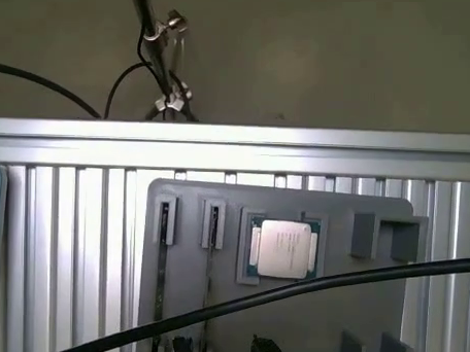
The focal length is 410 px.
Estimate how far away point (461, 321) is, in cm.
32.7
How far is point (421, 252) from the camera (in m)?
0.281
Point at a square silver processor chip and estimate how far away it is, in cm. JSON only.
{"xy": [282, 252], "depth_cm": 30.3}
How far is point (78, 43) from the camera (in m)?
1.173
